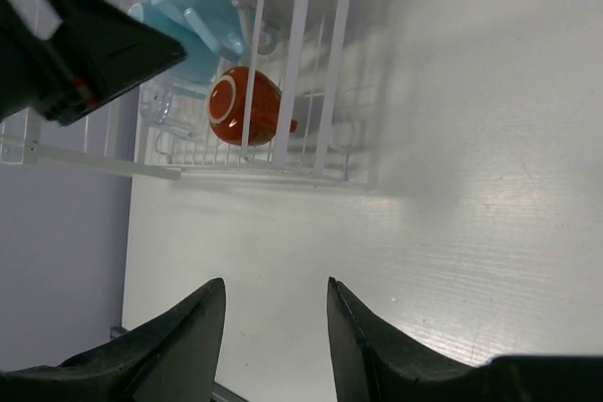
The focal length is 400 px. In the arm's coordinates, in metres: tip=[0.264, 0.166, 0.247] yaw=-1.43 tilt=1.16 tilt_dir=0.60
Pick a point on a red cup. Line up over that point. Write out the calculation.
Red cup: at (227, 96)
Going straight down, the gripper lands at: (499, 282)
Gap right in the image: about -0.215 m
Gap up in the image: about 0.190 m
Image right, in the arm's axes = (cos(yaw), sin(yaw)) = (cos(-1.43), sin(-1.43)) = (0.140, -0.990)
Image up, in the arm's axes = (-sin(yaw), cos(yaw)) = (0.990, 0.140)
Move = gap right * image right + gap up * image up = -0.215 * (0.140, -0.990) + 0.190 * (0.990, 0.140) = (0.158, 0.239) m
Target = tip + move = (0.264, 0.166) + (0.158, 0.239) = (0.422, 0.405) m
Length of the move = sqrt(0.158^2 + 0.239^2) = 0.287 m
Lined up already (within 0.02 m)? 0.287 >= 0.02, so no
